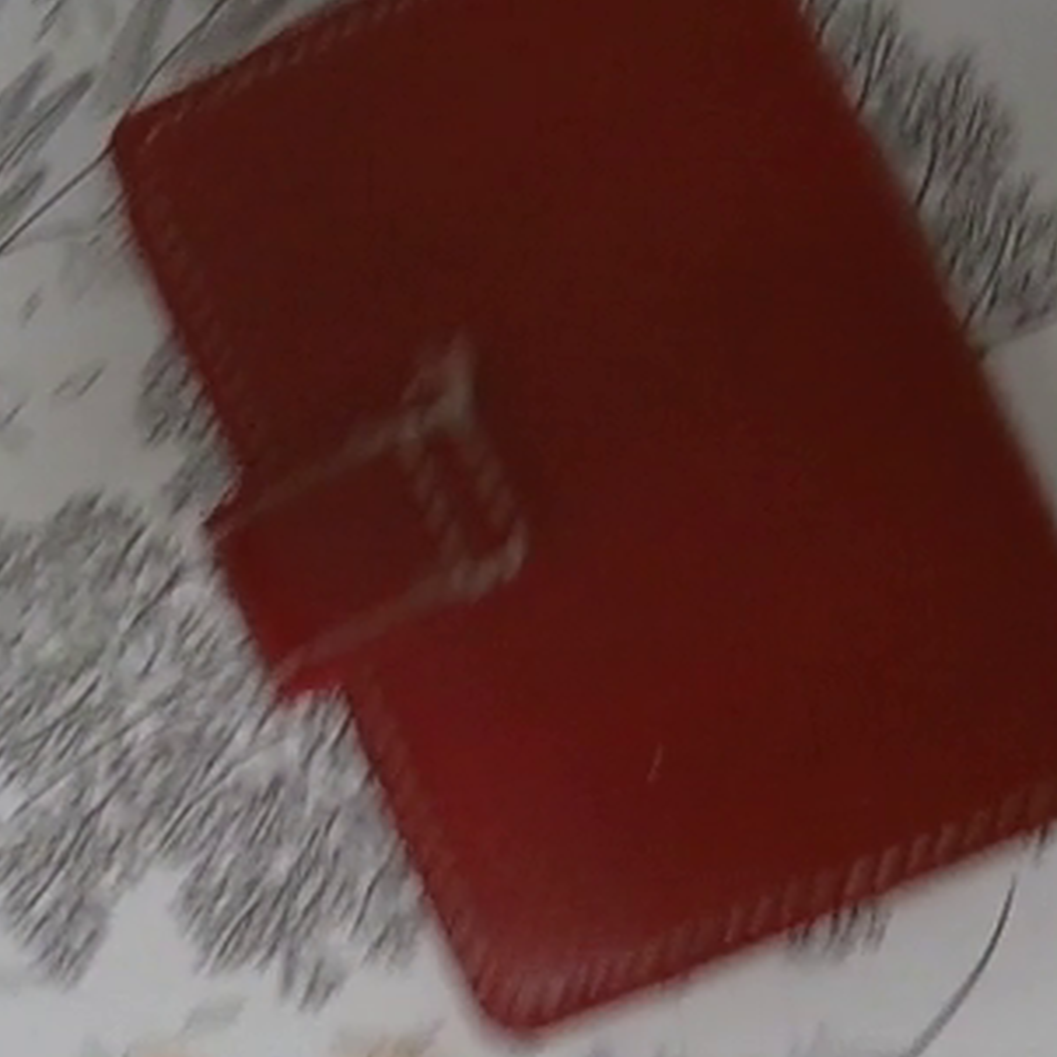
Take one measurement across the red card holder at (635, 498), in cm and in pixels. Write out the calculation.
True span ≈ 7.7 cm
Edges: (249, 625), (942, 297)
Span in pixels = sqrt((942 - 249)^2 + (625 - 297)^2) = 767 px
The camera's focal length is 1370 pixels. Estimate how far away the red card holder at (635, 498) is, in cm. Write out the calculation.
Distance from the camera = focal length * true span / span in pixels = 1370 * 7.7 / 767 = 13.8 cm
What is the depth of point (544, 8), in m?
0.14
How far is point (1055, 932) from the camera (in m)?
0.15
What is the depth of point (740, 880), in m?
0.13
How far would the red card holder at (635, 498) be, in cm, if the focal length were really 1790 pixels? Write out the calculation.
Distance from the camera = focal length * true span / span in pixels = 1790 * 7.7 / 767 = 18.0 cm
